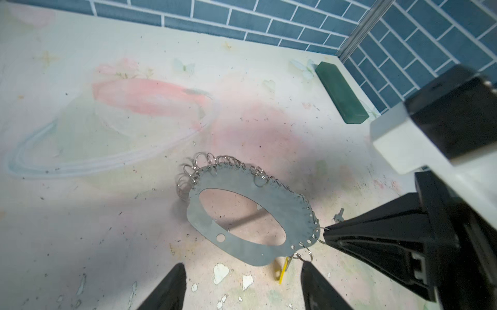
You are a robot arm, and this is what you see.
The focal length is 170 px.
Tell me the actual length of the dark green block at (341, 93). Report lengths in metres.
0.20

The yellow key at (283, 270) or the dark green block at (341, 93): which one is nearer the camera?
yellow key

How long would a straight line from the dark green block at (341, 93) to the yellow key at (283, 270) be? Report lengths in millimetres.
453

